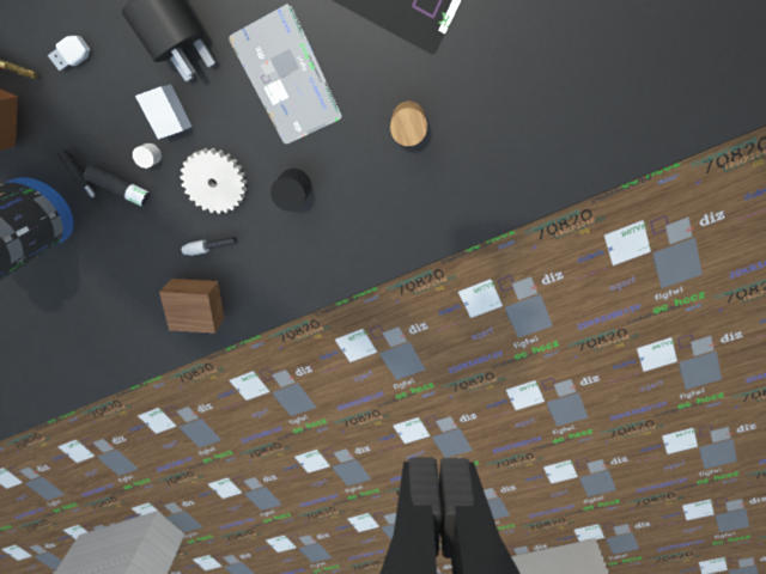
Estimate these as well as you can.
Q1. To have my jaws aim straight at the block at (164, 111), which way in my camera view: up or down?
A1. Up.

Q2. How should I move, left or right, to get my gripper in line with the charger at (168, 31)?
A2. Left.

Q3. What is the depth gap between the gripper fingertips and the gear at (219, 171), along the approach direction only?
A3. 11.6 inches.

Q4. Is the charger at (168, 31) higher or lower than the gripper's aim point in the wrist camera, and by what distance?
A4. Up 4.1 inches.

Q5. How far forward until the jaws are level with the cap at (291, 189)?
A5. 10.8 inches.

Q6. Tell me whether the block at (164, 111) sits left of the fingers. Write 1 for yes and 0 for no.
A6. 1

